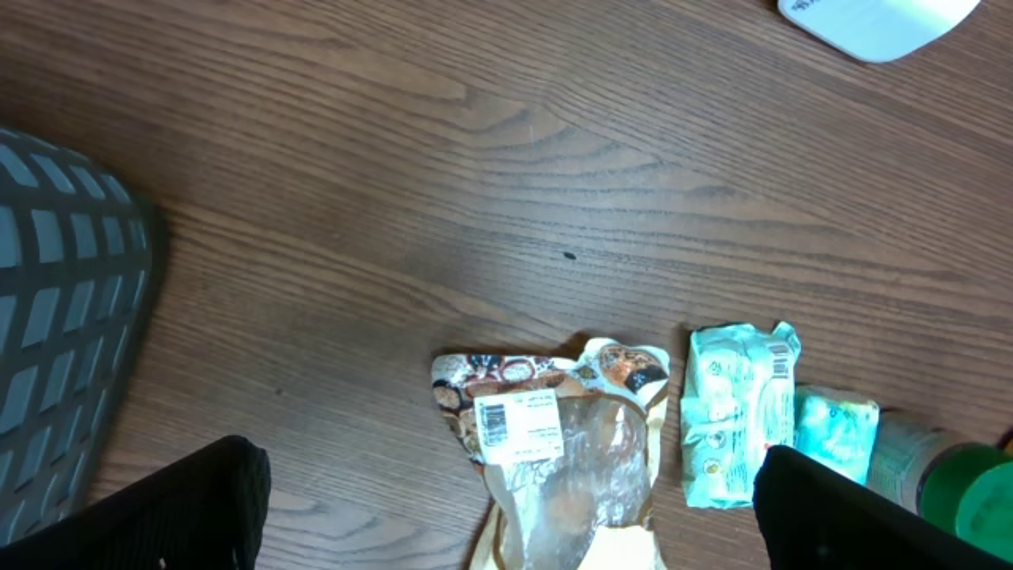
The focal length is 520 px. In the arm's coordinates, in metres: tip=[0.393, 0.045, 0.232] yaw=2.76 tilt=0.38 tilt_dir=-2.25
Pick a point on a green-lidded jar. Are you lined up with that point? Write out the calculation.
Green-lidded jar: pixel (940, 474)
Spot straight below the gripper: (464, 303)
Error right in the picture: about 0.280 m
Error up in the picture: about -0.094 m
Picture right, in the arm's axes = (cos(yaw), sin(yaw)) = (cos(2.76), sin(2.76)) = (-0.928, 0.372)
Picture up, in the arm's axes = (-sin(yaw), cos(yaw)) = (-0.372, -0.928)
Move = error right * picture right + error up * picture up = 0.280 * (-0.928, 0.372) + (-0.094) * (-0.372, -0.928) = (-0.225, 0.191) m
Goal = tip + move = (0.393, 0.045) + (-0.225, 0.191) = (0.168, 0.236) m
Distance to move = sqrt((-0.225)^2 + 0.191^2) = 0.295 m
Lined up (within 0.02 m)? 0.295 >= 0.02, so no
